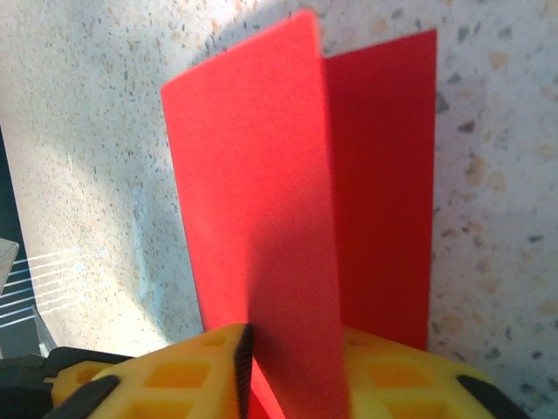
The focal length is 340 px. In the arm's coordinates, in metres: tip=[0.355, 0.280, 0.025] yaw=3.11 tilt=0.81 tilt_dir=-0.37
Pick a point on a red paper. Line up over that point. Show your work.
Red paper: at (283, 143)
Spot straight below the gripper: (285, 339)
Gap right in the picture ≈ 0.016 m
Gap up in the picture ≈ 0.053 m
Picture right, in the arm's axes = (cos(yaw), sin(yaw)) = (cos(3.11), sin(3.11)) = (-1.000, 0.032)
Picture up, in the arm's axes = (-sin(yaw), cos(yaw)) = (-0.032, -1.000)
Move = gap right · picture right + gap up · picture up = 0.016 · (-1.000, 0.032) + 0.053 · (-0.032, -1.000) = (-0.018, -0.052) m
Target = tip + move = (0.355, 0.280) + (-0.018, -0.052) = (0.337, 0.228) m
Length of the move = √((-0.018)² + (-0.052)²) = 0.055 m
Already lined up (within 0.02 m)? 0.055 ≥ 0.02, so no
